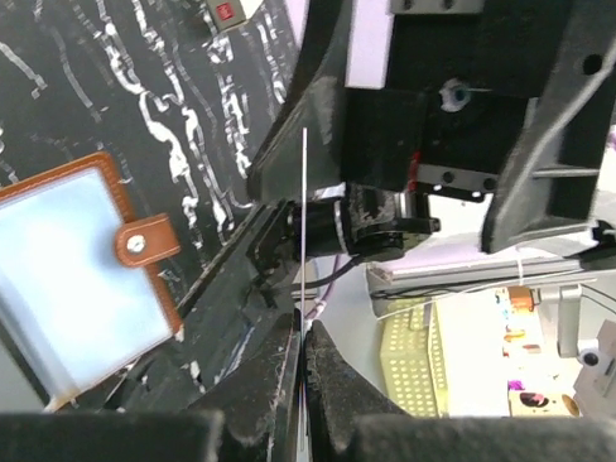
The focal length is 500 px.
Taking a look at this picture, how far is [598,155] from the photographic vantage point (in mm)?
193

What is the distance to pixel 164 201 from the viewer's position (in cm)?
34.7

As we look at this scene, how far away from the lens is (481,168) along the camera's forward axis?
0.240 metres

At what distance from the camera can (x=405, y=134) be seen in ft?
0.808

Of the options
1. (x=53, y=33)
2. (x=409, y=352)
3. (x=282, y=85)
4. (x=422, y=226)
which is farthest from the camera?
(x=409, y=352)

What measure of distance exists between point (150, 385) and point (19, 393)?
0.342 feet

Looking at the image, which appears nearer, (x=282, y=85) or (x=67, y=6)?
(x=67, y=6)

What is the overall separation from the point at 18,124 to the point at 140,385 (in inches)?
6.30

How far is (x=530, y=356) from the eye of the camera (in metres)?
2.831

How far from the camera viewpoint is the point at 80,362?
230 mm

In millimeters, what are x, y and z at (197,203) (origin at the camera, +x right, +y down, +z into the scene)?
(-85, -21, 386)

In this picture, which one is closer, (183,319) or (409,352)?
(183,319)

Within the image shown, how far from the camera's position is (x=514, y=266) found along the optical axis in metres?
0.782

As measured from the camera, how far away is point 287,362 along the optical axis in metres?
0.100

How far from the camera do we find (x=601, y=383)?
2.734 feet

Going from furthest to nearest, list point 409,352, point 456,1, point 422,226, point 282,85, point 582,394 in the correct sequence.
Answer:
point 582,394
point 409,352
point 282,85
point 422,226
point 456,1

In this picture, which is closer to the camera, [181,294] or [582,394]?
[181,294]

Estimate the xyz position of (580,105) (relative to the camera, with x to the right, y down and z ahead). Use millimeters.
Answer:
(96, -44, 176)

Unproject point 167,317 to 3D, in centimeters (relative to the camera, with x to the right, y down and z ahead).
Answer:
(-7.2, 4.5, 25.2)

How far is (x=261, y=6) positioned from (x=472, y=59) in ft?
1.369

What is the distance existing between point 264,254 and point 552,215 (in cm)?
30.4

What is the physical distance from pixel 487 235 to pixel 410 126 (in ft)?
0.340

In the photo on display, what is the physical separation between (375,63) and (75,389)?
601mm
